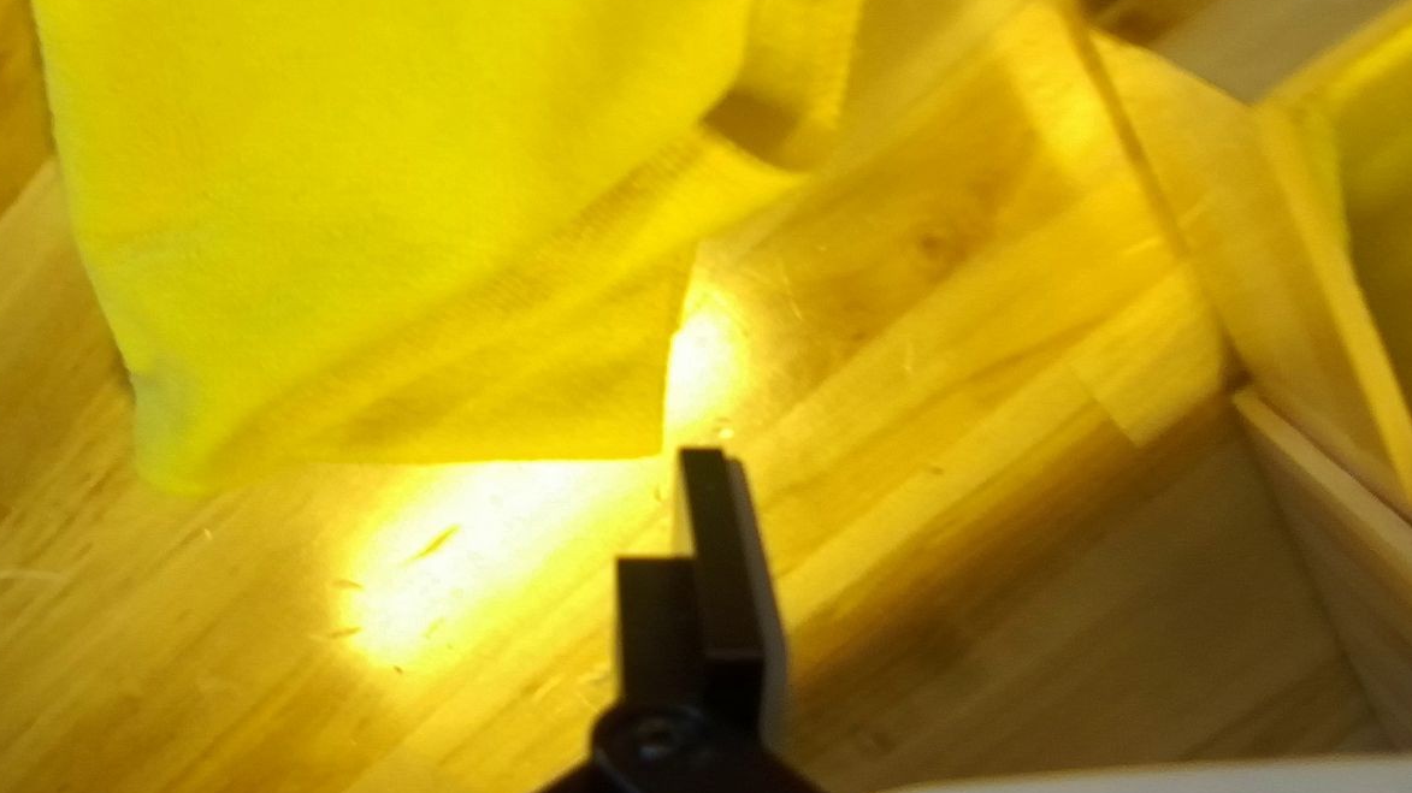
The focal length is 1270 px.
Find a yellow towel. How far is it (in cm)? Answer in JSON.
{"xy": [444, 70], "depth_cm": 23.4}
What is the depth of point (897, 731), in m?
0.437
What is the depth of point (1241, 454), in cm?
39.0
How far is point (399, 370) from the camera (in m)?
0.288
